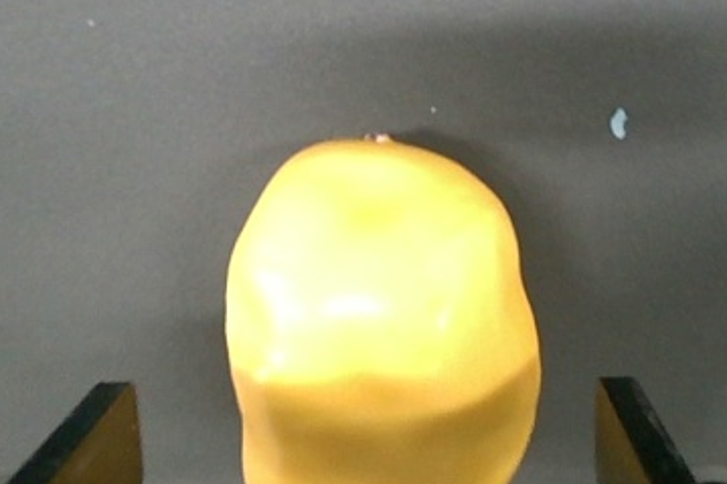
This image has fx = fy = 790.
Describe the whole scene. A shiny, lumpy yellow object lies on a plain grey surface, with bright light on its upper part and a shadow across its lower part. A small pale blue fleck is on the surface to the upper right. The tips of two gripper fingers show in the bottom corners.
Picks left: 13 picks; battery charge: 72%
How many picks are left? There are 13 picks left.
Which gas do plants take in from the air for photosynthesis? Plants take in carbon dioxide for photosynthesis.
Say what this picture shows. A close view of a smooth, rounded yellow object on a grey surface, between the two fingers of a gripper.
how far is the spot located at (383, 349) off the gripper centerline, left or right? Tell me briefly. Maybe 0.4 centimetres to the right.
In the wrist camera, up or down from the end effector centerline, how far is the spot located at (383, 349)? Tell me briefly. Just 2.5 centimetres up.
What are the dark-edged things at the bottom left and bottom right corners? The gripper's fingers
